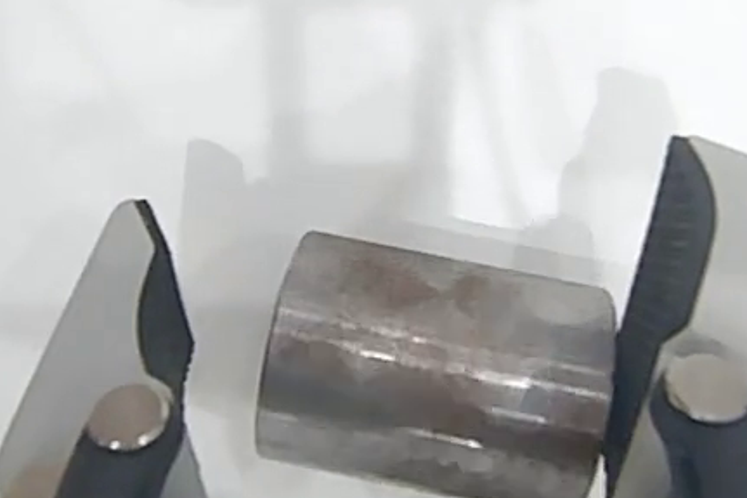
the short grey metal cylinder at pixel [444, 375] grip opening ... 3.0 cm.
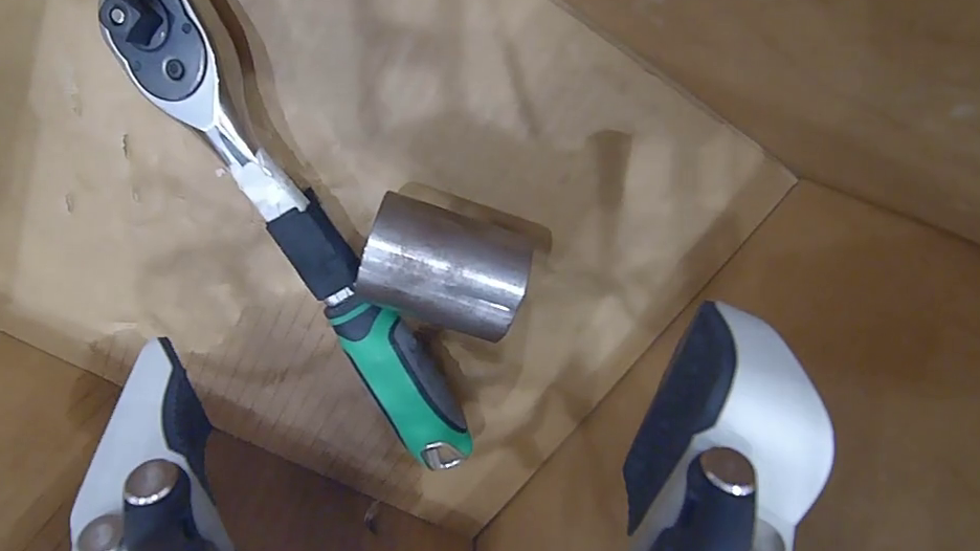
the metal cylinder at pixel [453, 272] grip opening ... 3.7 cm.
